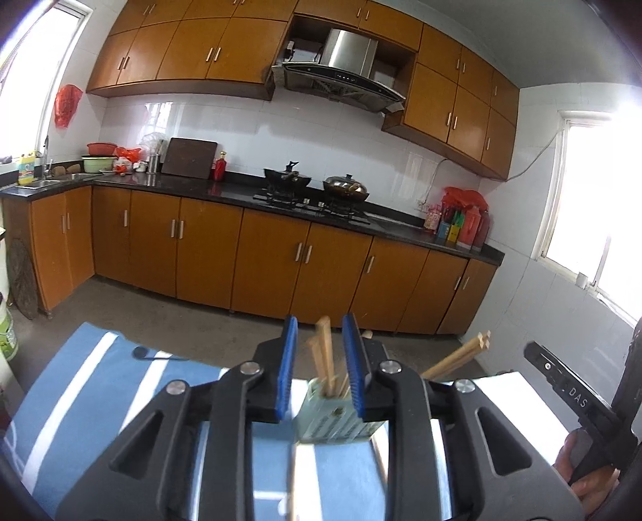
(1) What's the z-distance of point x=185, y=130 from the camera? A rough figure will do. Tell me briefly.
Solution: About 5ft from the camera.
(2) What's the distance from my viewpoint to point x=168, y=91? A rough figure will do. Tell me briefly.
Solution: 4ft from the camera.
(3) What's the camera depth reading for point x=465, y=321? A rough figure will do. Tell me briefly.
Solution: 6ft or so.
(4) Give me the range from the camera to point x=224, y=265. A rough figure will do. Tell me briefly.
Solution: Depth: 4ft.
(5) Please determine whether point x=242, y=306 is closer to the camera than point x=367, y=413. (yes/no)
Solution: no
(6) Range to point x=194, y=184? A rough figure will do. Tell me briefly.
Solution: Around 5ft.
